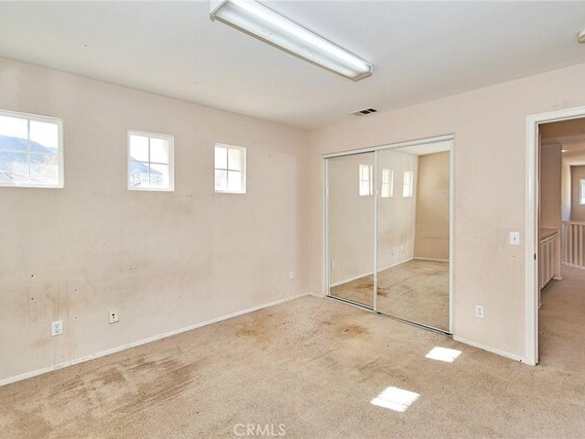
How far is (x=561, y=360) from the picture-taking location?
8.50 ft

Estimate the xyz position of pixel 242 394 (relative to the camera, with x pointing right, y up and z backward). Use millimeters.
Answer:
(-375, -1310, -2252)

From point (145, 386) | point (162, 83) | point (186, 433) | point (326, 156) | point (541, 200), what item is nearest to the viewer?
point (186, 433)

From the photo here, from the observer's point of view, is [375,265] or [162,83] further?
[375,265]

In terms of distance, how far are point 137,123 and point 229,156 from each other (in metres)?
1.11

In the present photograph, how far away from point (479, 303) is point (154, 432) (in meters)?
2.94

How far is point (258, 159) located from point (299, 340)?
2331 mm

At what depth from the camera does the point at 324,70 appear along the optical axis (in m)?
2.49

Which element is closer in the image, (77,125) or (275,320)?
(77,125)

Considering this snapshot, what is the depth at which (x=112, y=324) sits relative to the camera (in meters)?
2.94

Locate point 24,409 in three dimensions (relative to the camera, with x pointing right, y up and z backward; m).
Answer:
(-1.86, -1.32, -2.12)

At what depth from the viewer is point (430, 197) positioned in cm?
347

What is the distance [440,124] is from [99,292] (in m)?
3.80

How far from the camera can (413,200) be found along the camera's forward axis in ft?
11.9

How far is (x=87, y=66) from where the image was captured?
2.50m

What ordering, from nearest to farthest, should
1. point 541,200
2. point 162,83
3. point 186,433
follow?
point 186,433
point 162,83
point 541,200

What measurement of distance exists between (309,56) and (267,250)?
268cm

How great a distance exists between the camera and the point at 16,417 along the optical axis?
2037mm

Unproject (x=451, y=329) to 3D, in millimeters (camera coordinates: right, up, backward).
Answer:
(1705, -1174, -3145)

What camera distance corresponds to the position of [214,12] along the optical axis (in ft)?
5.21

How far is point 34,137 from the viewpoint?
2.57 meters

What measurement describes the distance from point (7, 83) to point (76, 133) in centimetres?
53

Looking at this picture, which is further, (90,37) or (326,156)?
(326,156)
